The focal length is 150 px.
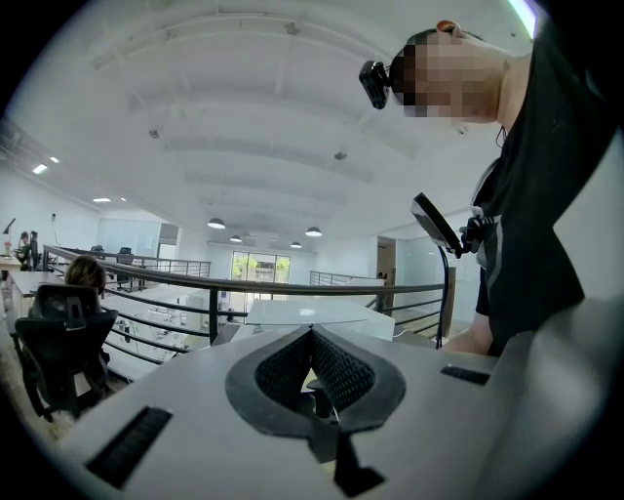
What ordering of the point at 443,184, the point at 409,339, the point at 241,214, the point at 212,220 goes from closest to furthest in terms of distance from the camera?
the point at 409,339 < the point at 443,184 < the point at 212,220 < the point at 241,214

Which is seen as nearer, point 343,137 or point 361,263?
point 343,137

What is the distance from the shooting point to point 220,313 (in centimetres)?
103.6

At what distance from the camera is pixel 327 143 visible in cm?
277.7

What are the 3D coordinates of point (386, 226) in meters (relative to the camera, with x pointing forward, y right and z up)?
(3.578, 1.952, 0.650)

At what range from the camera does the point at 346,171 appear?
362.9 cm

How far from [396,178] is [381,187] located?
0.534 metres

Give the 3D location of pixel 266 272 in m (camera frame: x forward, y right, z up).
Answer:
(6.759, -2.114, -1.035)

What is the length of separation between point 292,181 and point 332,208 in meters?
2.109

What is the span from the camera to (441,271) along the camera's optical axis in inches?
139.42

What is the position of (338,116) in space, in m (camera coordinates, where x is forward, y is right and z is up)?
(1.982, 0.463, 2.286)

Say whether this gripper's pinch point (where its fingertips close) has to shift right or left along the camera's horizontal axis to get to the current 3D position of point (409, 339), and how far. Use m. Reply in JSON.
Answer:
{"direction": "right", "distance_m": 0.627}

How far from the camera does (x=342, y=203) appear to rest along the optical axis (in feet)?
17.397

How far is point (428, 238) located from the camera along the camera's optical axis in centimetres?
404.8

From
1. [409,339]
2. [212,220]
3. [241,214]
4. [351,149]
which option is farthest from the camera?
[241,214]

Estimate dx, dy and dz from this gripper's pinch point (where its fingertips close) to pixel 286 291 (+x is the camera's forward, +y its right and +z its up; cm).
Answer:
(112.6, -22.6, -29.5)

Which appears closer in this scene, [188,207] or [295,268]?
[188,207]

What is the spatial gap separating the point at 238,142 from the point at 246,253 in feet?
16.187

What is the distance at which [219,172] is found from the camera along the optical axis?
363.5cm

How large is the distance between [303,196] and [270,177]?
1.339m

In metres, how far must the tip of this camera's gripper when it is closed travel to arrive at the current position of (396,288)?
1.633

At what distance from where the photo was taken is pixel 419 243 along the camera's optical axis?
14.224ft

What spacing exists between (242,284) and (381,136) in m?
3.351

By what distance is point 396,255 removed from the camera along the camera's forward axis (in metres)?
4.838

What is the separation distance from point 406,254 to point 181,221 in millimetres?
7910

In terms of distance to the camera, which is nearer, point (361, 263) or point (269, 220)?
point (361, 263)

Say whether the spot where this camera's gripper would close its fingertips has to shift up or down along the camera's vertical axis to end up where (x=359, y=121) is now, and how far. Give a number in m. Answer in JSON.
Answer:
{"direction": "up", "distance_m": 2.299}
